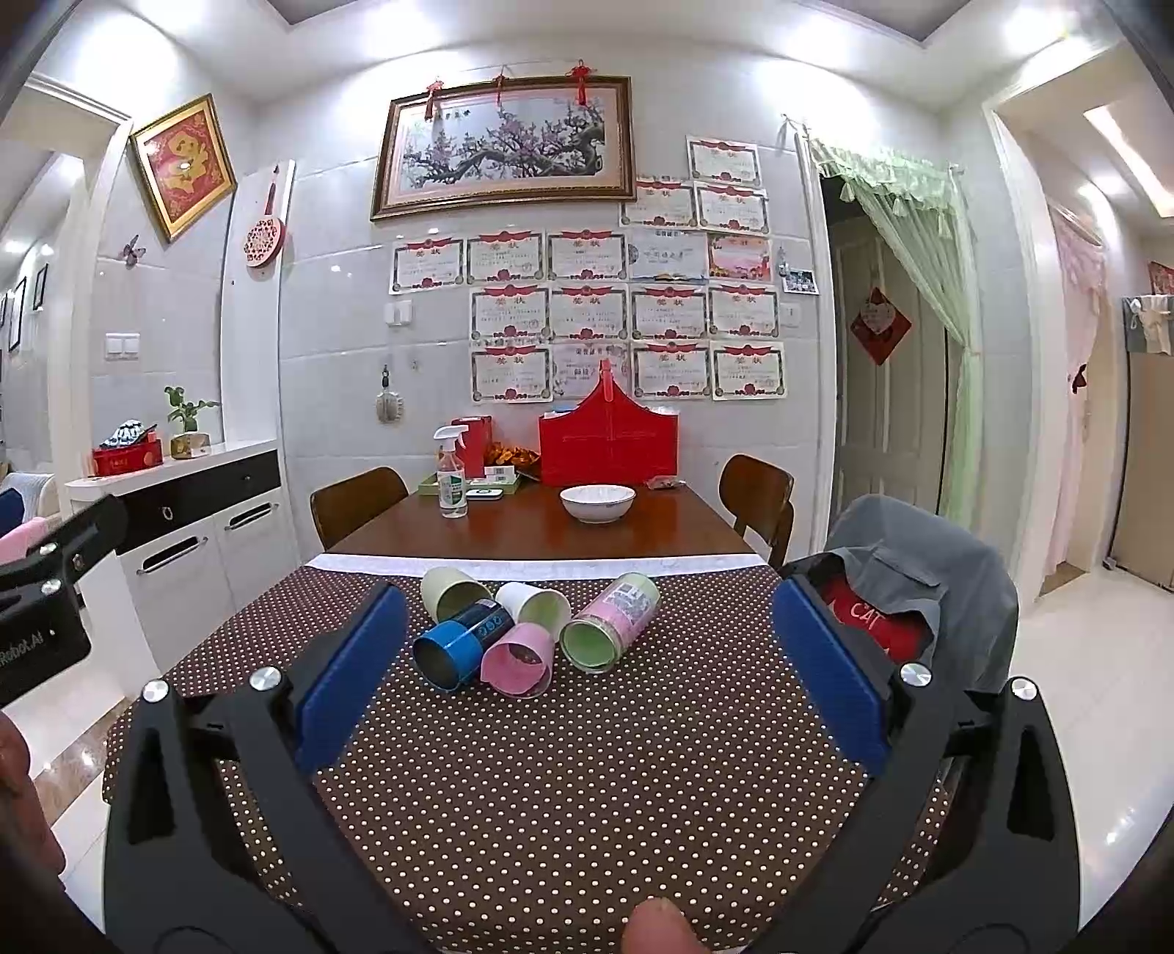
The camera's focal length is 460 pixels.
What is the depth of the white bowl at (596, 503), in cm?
101.2
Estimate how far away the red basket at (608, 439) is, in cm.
139.3
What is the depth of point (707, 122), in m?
1.367
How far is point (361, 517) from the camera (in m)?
1.098
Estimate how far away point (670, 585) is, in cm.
67.5
